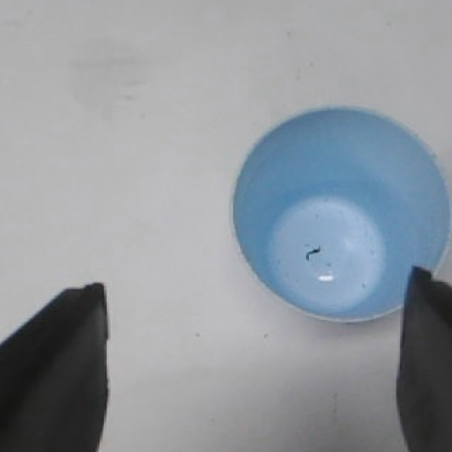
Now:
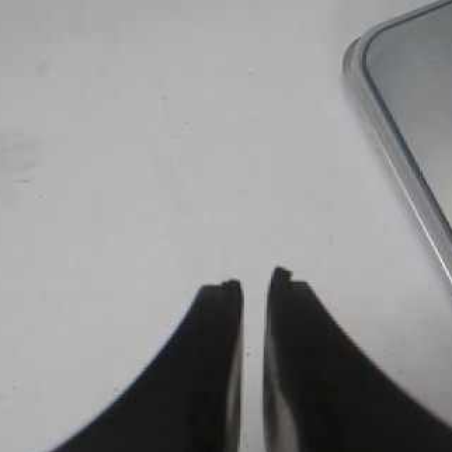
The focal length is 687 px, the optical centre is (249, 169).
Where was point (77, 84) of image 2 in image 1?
[199, 7]
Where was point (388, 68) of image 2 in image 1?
out of view
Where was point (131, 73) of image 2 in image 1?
[258, 4]
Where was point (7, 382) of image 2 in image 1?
hidden
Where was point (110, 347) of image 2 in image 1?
[199, 288]
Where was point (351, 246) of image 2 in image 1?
out of view
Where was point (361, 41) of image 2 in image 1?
out of view
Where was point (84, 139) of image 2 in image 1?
[199, 65]
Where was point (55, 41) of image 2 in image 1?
out of view
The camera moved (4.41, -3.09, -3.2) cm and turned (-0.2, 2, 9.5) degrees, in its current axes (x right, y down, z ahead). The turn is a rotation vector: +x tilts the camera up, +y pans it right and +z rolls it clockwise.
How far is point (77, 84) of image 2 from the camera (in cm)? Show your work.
In image 1: (199, 7)
Lens distortion: small
Corrected for the turn = (199, 7) rotated by (0.2, -2, -9.5) degrees = (148, 16)
Disparity in x = 148 - 77 = 71 px
Pixels from centre = 148 - 249 = -101 px
Depth = (focal length * move right - pixels from centre * move ahead) / disparity = (687 * 4.41 - (-101) * (-3.2)) / 71 = (3029.67 - 323.2) / 71 = 2706.47 / 71 = 38.1 cm
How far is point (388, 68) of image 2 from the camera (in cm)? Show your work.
In image 1: out of view, so can't triangulate
Depth by eye ≈ 33.8 cm
